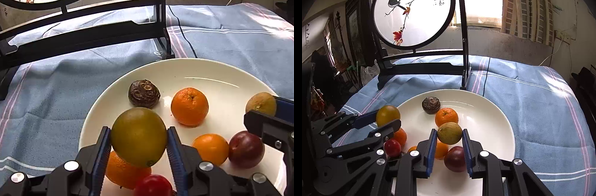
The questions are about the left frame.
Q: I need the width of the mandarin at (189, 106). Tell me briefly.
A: Somewhere near 0.044 metres.
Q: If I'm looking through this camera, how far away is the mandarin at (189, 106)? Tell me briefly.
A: 0.193 metres or so.
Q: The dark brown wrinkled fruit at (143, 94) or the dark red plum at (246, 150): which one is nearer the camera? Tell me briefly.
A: Going with the dark red plum.
